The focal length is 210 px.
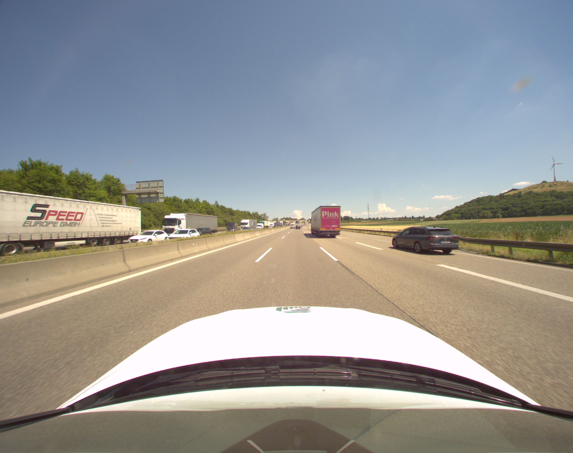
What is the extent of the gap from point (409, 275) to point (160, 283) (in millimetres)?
7312

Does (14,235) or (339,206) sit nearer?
(14,235)

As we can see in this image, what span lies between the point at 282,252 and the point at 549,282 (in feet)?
33.1

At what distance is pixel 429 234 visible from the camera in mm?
11027

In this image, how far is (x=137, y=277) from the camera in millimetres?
6847

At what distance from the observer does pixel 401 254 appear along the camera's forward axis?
1153cm

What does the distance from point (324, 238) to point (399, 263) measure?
18.7 m

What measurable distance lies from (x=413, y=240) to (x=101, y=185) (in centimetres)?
5990

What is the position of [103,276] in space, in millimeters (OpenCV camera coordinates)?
(-5703, 1527, 6522)

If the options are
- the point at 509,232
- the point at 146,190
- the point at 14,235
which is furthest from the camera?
the point at 146,190

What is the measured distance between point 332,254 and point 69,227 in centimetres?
2104

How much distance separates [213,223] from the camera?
46839 mm

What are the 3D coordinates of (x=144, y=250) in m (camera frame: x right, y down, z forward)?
(-5.90, 1.00, 8.63)

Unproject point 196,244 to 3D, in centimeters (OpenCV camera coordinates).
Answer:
(-577, 115, 1318)

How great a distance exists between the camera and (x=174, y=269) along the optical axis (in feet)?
26.1

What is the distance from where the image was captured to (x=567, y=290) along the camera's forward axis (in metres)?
4.95

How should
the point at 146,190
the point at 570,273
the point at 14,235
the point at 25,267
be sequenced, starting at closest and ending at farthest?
the point at 25,267, the point at 570,273, the point at 14,235, the point at 146,190

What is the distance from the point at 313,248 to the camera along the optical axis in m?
14.6

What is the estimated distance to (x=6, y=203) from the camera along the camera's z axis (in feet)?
44.6

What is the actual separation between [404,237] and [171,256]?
1326 centimetres

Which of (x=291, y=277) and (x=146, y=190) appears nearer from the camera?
(x=291, y=277)

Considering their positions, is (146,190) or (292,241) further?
(146,190)

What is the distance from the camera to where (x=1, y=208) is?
1330 centimetres
